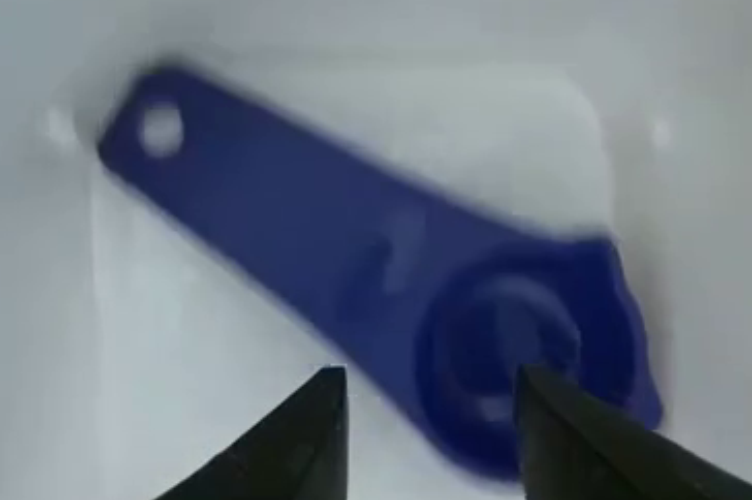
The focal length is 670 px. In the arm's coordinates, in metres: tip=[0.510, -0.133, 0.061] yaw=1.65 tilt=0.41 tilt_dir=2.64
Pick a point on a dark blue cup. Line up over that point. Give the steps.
Dark blue cup: at (381, 284)
Going straight down, the gripper lands at: (388, 363)
Gap right in the picture: about -0.002 m
Gap up in the picture: about 0.016 m
Picture right, in the arm's axes = (cos(yaw), sin(yaw)) = (cos(1.65), sin(1.65)) = (-0.079, 0.997)
Picture up, in the arm's axes = (-sin(yaw), cos(yaw)) = (-0.997, -0.079)
Move = gap right * picture right + gap up * picture up = -0.002 * (-0.079, 0.997) + 0.016 * (-0.997, -0.079) = (-0.016, -0.003) m
Goal = tip + move = (0.510, -0.133) + (-0.016, -0.003) = (0.494, -0.136) m
Distance to move = sqrt((-0.016)^2 + (-0.003)^2) = 0.016 m
Already lined up (within 0.02 m)? 0.016 < 0.02, so yes
